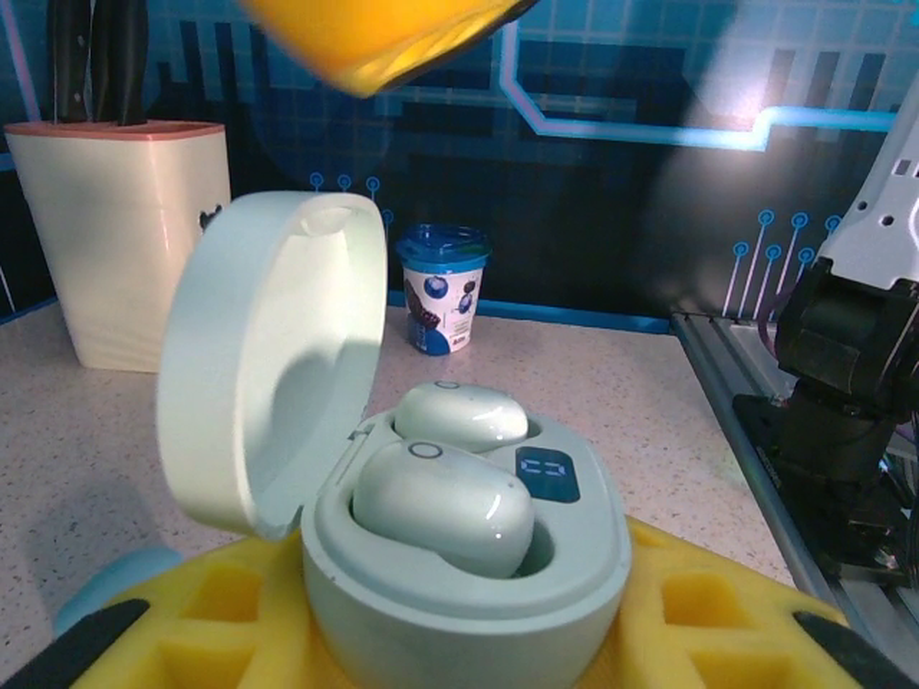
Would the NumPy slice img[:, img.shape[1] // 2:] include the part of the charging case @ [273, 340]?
No.
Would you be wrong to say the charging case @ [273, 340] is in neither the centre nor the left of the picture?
Yes.
